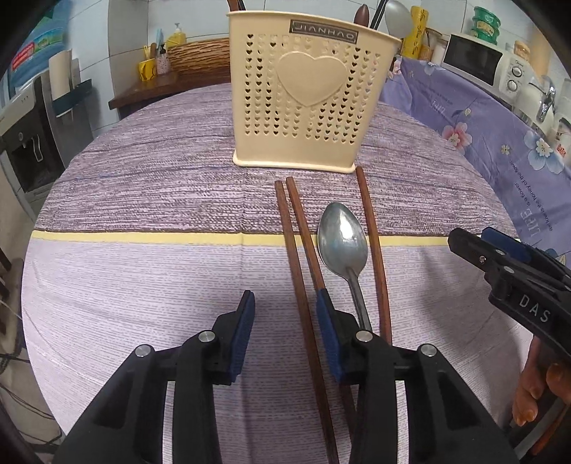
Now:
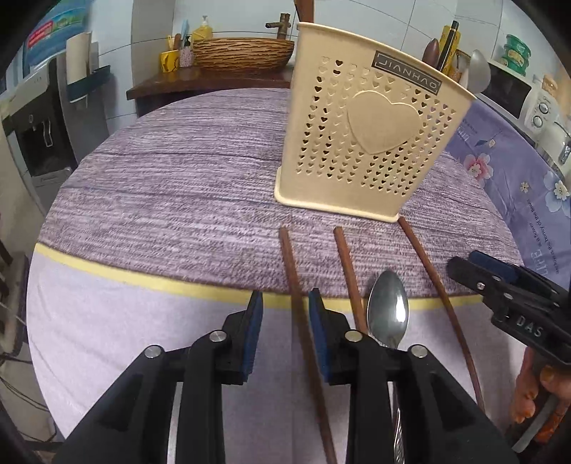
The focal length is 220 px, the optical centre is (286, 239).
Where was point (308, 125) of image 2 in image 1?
[246, 90]
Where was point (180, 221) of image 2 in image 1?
[151, 189]
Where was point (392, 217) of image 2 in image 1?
[348, 168]
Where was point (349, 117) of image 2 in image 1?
[279, 78]
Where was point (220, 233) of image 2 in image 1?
[183, 192]
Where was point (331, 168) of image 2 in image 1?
[275, 125]
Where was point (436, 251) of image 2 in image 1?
[400, 196]
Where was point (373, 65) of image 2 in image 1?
[290, 31]
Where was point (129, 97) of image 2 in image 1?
[111, 107]
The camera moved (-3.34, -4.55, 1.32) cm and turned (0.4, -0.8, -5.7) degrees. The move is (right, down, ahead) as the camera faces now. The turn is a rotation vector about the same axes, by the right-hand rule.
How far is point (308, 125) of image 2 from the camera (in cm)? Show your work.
Match in image 1: (246, 90)
Lens distortion: too large to triangulate
Estimated depth ≈ 14.1 cm
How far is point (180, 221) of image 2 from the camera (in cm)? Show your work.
Match in image 1: (151, 189)
Lens distortion: too large to triangulate
Estimated depth ≈ 17.3 cm
